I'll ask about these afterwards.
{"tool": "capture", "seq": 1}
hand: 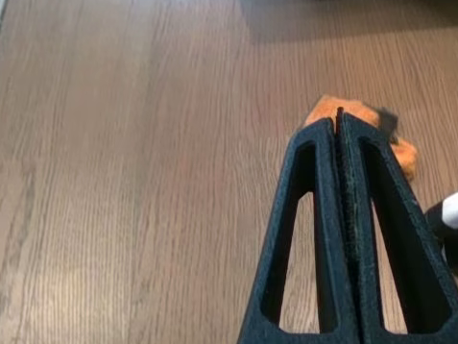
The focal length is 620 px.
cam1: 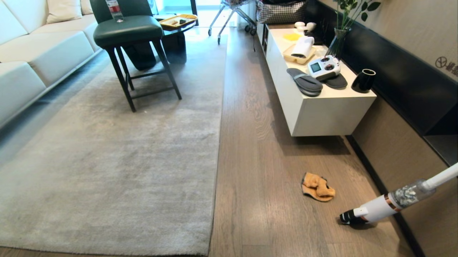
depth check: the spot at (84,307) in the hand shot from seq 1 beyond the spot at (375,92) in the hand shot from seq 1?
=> No.
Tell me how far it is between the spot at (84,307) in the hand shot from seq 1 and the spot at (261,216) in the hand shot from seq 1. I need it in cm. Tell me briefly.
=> ~24.6 cm
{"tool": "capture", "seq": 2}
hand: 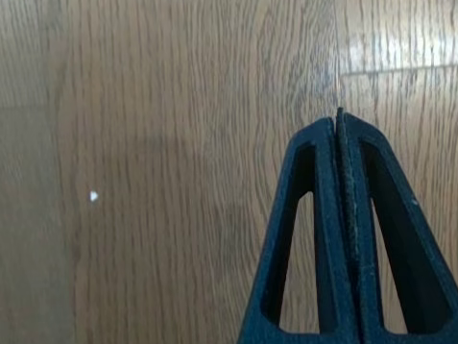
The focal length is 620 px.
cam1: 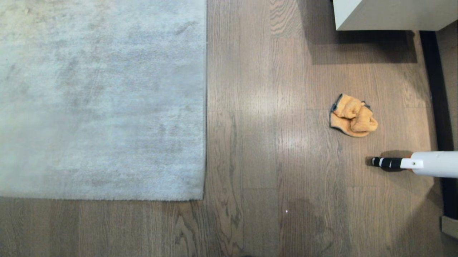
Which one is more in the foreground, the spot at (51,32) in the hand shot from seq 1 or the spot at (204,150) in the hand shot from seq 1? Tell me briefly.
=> The spot at (204,150) in the hand shot from seq 1 sits closer.
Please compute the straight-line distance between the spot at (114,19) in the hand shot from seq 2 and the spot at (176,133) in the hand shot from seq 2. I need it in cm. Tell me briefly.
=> approx 11.0 cm
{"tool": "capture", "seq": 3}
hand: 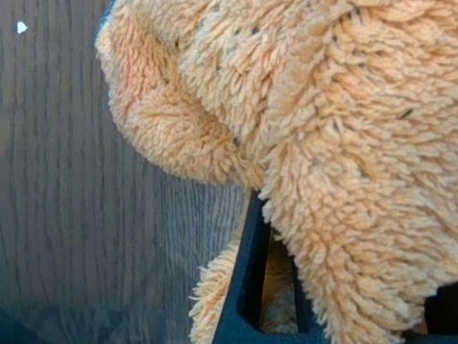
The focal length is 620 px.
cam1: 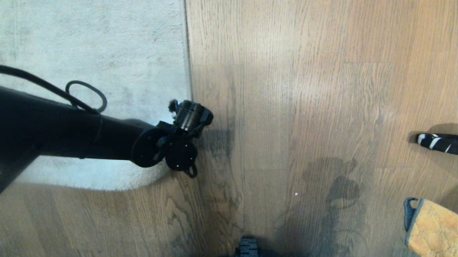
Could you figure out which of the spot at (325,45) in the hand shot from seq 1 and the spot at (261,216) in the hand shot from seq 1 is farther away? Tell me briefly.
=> The spot at (325,45) in the hand shot from seq 1 is deeper.
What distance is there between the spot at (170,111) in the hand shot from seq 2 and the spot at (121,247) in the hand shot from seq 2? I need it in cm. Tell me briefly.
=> ~12.7 cm
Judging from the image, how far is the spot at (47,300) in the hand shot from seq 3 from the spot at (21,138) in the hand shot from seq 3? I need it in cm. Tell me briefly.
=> approx 13.9 cm
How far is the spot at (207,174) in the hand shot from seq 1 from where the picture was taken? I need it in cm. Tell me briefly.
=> About 85.7 cm.
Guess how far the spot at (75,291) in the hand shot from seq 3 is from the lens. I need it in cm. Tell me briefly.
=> 49.9 cm or so.
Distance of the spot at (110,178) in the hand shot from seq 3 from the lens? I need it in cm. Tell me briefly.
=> I'd say 45.3 cm.
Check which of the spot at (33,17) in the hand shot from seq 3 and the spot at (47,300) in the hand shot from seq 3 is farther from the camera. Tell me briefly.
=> Looks like the spot at (47,300) in the hand shot from seq 3.
